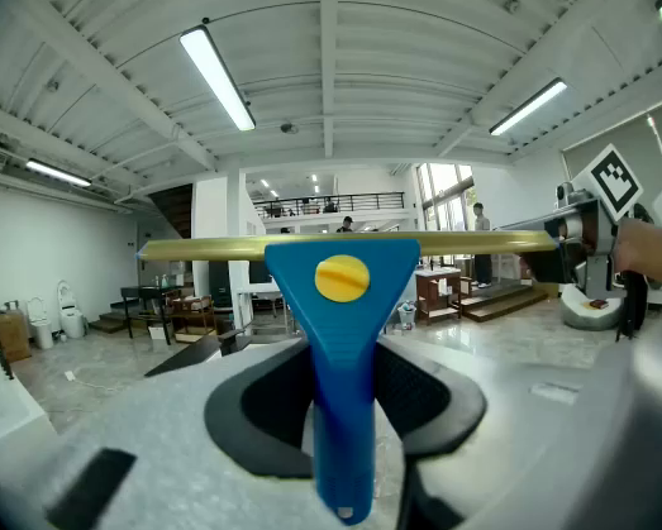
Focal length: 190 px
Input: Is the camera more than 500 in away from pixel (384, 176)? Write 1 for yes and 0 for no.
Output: 0
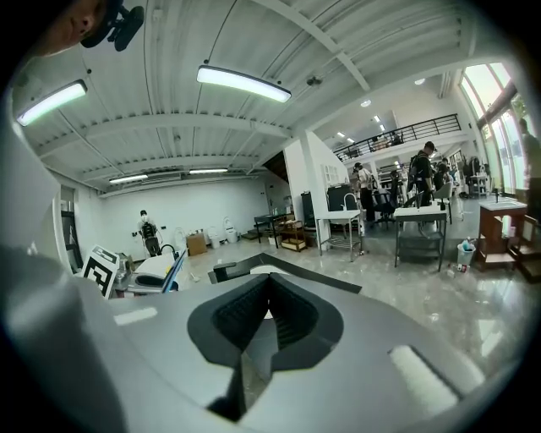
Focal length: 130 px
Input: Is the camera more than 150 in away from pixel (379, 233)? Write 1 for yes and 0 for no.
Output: 0
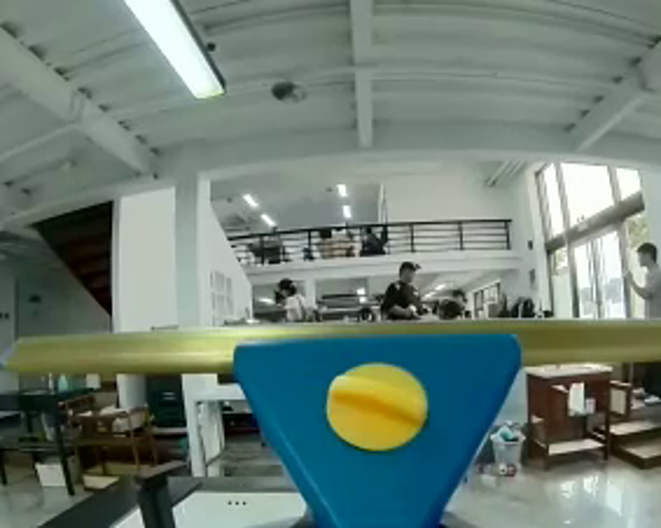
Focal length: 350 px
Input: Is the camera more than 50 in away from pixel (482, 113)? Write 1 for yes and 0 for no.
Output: 1
